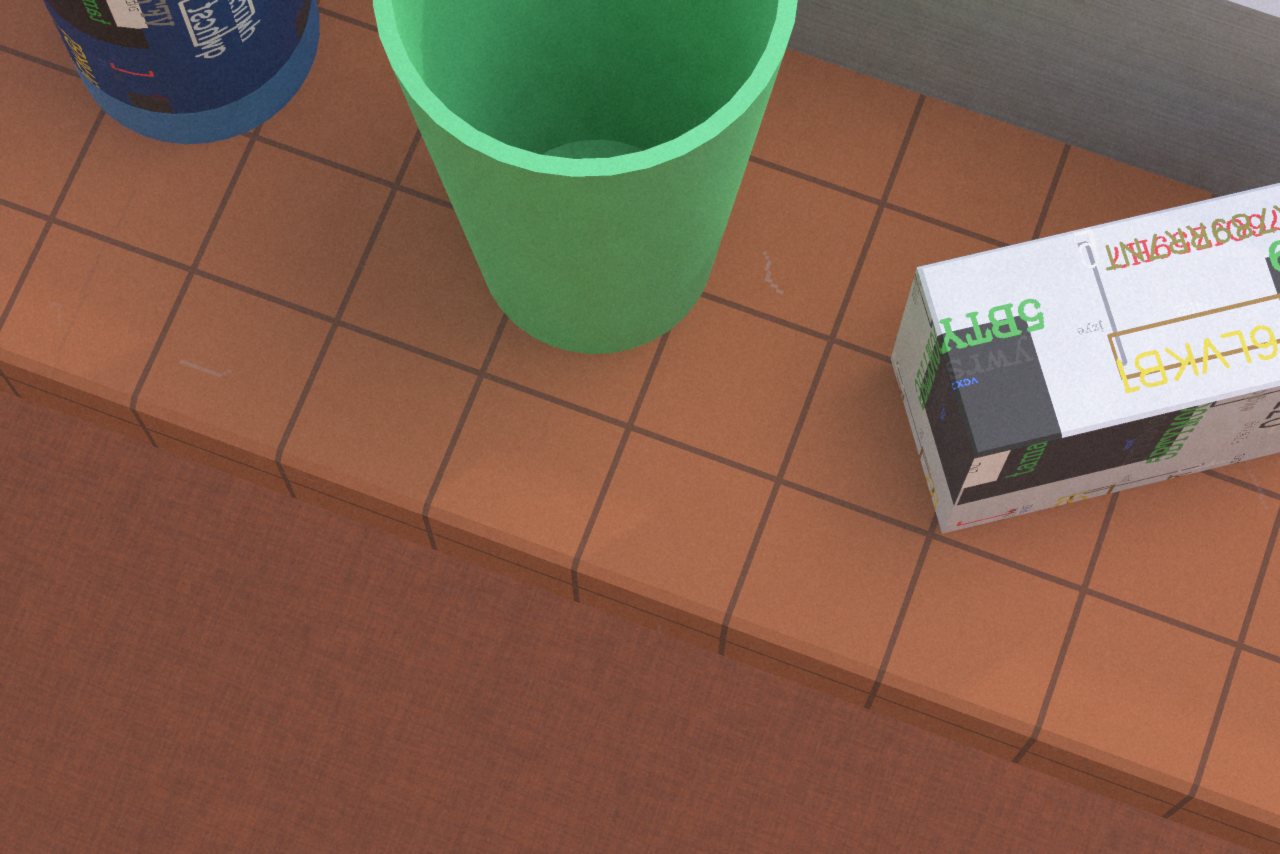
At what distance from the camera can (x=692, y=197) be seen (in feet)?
1.389

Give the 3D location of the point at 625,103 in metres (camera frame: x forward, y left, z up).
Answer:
(0.501, 0.003, 0.064)

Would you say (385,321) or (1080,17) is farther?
(385,321)

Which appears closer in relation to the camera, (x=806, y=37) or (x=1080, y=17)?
(x=1080, y=17)

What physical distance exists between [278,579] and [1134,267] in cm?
98.7

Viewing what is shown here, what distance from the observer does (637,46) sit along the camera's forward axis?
48.0 centimetres

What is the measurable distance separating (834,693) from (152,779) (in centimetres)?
91.1

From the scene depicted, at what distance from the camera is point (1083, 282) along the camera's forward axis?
45.5 centimetres

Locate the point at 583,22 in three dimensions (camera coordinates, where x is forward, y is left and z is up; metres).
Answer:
(0.475, 0.011, 0.076)

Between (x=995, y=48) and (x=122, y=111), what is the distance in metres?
0.175

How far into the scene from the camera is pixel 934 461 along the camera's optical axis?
0.484 metres

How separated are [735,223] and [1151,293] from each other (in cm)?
9.5

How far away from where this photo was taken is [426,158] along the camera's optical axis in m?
0.519

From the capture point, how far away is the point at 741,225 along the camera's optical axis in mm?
514

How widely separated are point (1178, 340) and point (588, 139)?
0.131 m

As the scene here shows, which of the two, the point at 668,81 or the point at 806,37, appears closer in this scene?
the point at 668,81

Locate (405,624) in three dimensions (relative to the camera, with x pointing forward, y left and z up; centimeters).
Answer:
(138.6, 12.8, -10.8)

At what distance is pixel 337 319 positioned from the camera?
0.508 meters

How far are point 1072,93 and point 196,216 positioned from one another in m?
0.178

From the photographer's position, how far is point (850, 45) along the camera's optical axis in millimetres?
515

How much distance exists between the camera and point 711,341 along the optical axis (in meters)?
0.507
